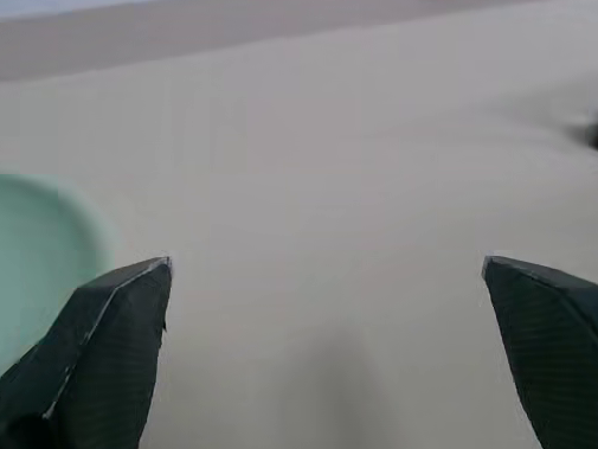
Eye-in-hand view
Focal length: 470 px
Could you check if point (x=122, y=446) is closer to the camera than 30 mm? Answer yes or no.
no
Point (x=101, y=315) is how far from the camera?
Roughly 67 mm from the viewpoint.
What's the camera depth reading for point (x=590, y=365)?
Point (x=590, y=365) sits about 68 mm away.
How far apart are point (x=91, y=303) and point (x=134, y=374) in real space, point to point?
roughly 15 mm
Point (x=579, y=308) is how far from the camera?
71 mm or so.
